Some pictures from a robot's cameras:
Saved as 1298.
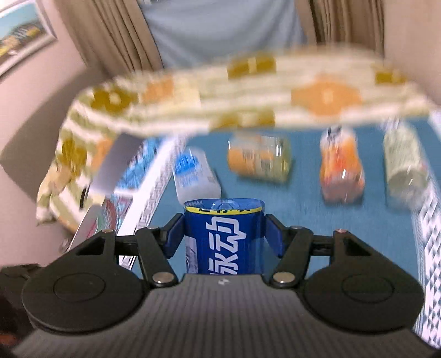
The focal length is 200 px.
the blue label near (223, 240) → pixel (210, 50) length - 1.62 m.
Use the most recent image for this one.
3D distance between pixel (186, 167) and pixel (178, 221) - 0.17 m.
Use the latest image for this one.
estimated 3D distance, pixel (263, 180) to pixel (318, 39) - 1.37 m.
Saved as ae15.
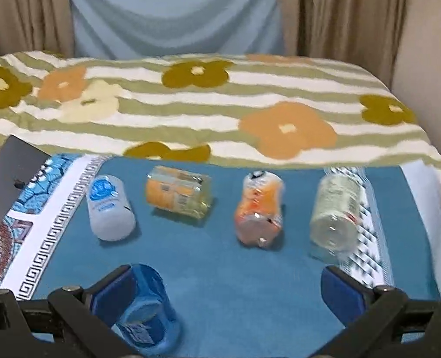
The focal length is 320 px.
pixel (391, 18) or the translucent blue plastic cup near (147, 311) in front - The translucent blue plastic cup near (147, 311).
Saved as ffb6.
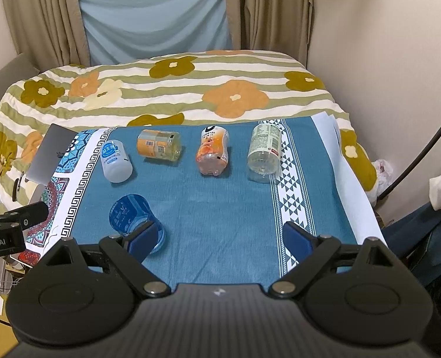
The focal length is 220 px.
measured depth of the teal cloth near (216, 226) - 0.37 m.
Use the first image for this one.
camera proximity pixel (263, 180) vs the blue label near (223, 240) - The blue label near (223, 240).
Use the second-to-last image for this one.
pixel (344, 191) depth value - 0.40 m.
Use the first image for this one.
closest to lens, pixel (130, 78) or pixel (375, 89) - Pixel (375, 89).
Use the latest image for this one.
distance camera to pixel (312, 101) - 0.85 m.
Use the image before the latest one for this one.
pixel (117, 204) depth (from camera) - 0.41 m.
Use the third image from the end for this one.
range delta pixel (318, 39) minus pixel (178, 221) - 0.99 m.
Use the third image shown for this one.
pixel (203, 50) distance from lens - 1.50 m.
